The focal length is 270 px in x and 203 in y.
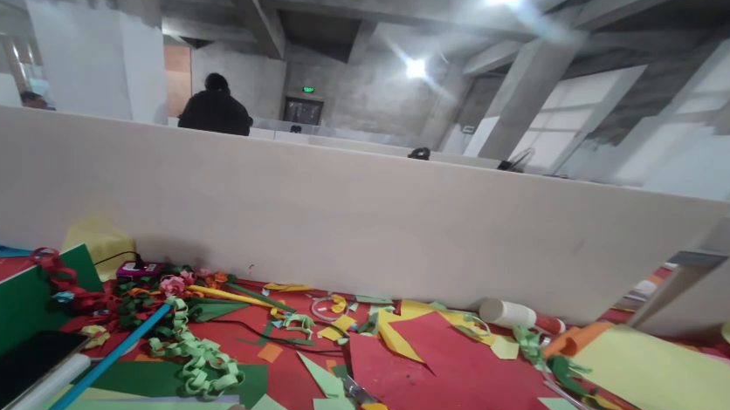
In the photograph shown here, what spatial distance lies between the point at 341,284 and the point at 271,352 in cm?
27.0

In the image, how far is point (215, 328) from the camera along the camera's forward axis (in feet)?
1.308

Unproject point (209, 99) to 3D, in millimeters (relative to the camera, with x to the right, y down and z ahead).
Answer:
(-1149, -1020, 2002)

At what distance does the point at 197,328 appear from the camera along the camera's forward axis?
39.1cm

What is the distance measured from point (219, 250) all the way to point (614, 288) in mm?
917

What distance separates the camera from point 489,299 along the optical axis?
68.2 cm

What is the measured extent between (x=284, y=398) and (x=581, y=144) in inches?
271.52

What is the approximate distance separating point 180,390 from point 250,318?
0.613ft

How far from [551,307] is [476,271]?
256mm

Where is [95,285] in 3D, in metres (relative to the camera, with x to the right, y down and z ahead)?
(-0.505, 0.193, 0.387)

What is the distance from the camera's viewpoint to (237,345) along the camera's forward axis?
37.8 centimetres

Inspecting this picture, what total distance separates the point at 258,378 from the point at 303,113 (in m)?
6.752

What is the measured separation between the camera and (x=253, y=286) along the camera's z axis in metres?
0.547

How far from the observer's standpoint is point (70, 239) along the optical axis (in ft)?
1.530

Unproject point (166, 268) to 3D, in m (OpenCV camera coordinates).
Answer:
(-0.421, 0.174, 0.485)

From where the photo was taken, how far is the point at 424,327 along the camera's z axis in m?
0.559

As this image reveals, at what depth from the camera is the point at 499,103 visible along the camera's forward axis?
4.559 meters

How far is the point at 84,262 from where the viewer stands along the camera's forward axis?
36.7 centimetres
